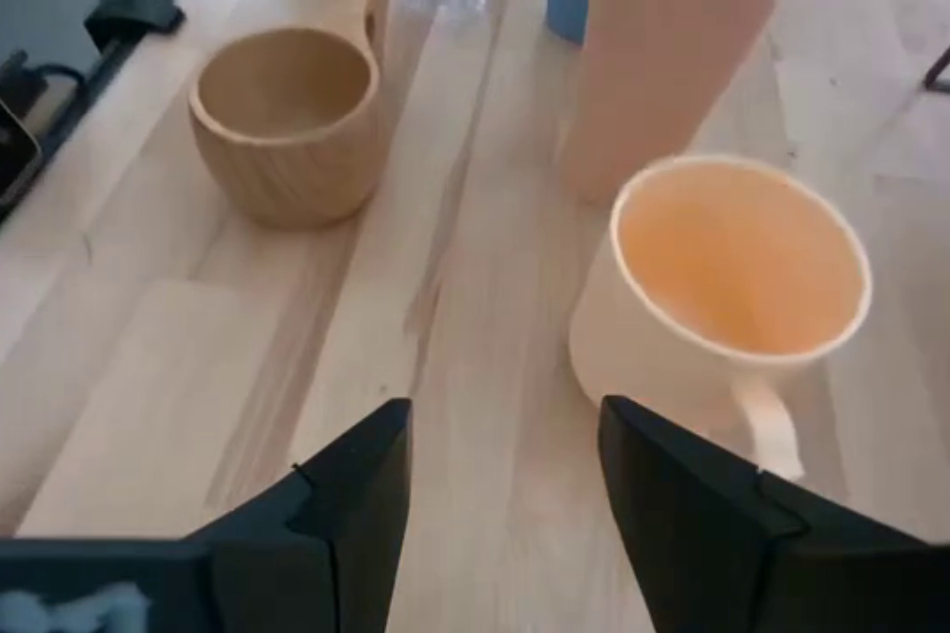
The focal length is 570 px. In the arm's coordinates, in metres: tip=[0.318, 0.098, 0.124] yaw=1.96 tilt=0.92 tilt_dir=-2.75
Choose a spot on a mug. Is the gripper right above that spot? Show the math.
Mug: pixel (738, 304)
Where the gripper would land: (475, 553)
Offset right in the image ≈ 0.110 m
Offset up in the image ≈ 0.092 m
Image right, in the arm's axes = (cos(yaw), sin(yaw)) = (cos(1.96), sin(1.96)) = (-0.379, 0.925)
Image up, in the arm's axes = (-sin(yaw), cos(yaw)) = (-0.925, -0.379)
Move = offset right · image right + offset up · image up = 0.110 · (-0.379, 0.925) + 0.092 · (-0.925, -0.379) = (-0.127, 0.067) m
New position = tip + move = (0.318, 0.098) + (-0.127, 0.067) = (0.191, 0.165) m
Length of the move = √((-0.127)² + 0.067²) = 0.144 m
Lined up (within 0.02 m)? 0.144 ≥ 0.02, so no
